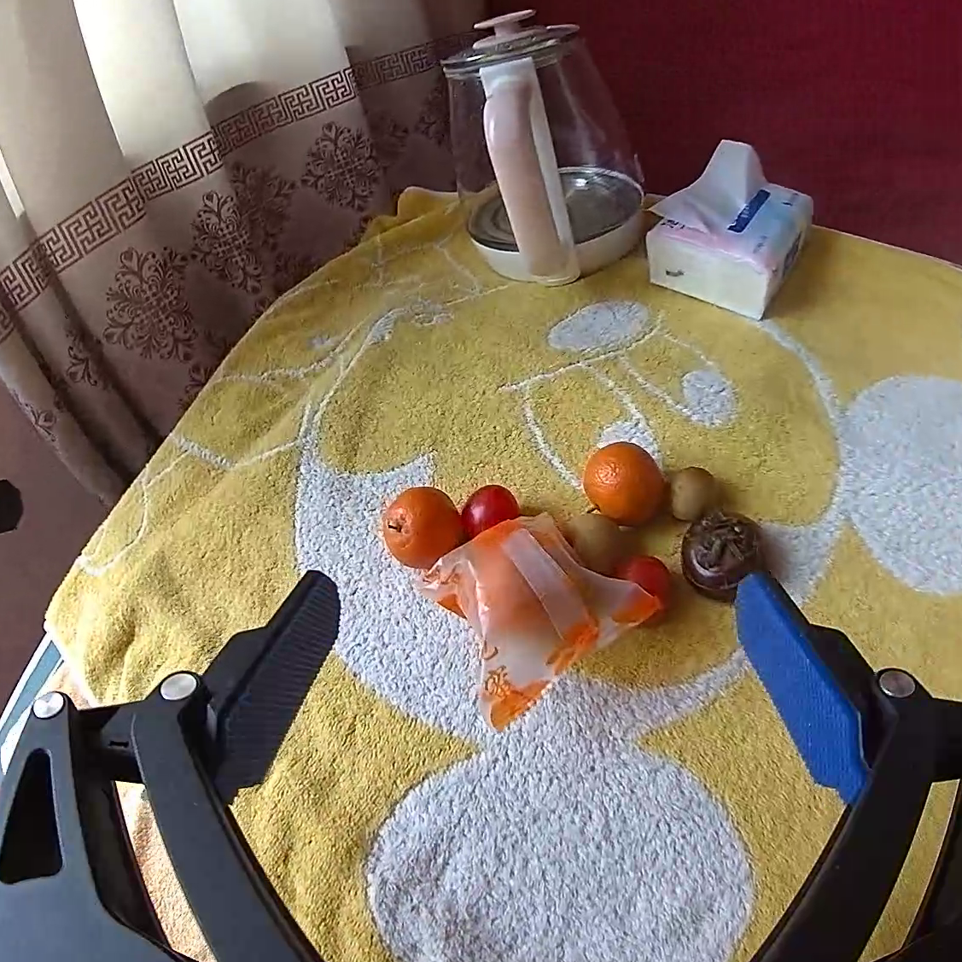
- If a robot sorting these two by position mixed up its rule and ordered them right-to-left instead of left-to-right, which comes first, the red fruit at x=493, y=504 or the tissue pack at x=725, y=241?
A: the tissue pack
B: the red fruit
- A
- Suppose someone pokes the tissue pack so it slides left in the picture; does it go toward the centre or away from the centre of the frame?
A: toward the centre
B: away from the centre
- A
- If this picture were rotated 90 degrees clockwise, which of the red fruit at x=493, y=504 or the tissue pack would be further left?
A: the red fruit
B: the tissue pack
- A
